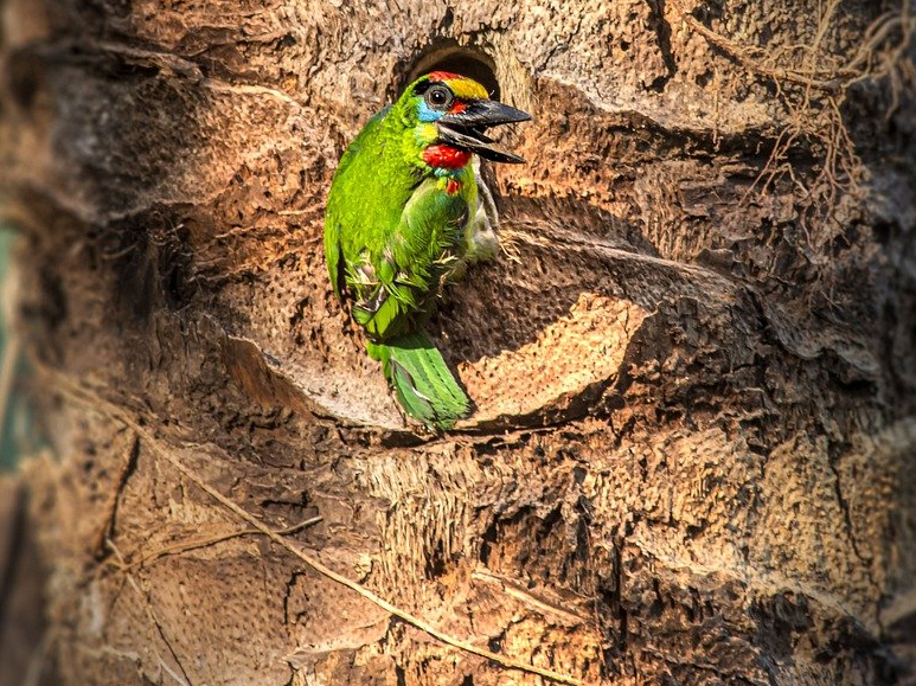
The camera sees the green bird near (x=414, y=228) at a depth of 100 cm.
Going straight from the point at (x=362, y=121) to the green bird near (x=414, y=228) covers 6 cm.
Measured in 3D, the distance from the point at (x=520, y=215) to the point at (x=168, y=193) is 18 cm.
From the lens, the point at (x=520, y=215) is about 101 cm away.
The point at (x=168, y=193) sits 104 cm from the camera.
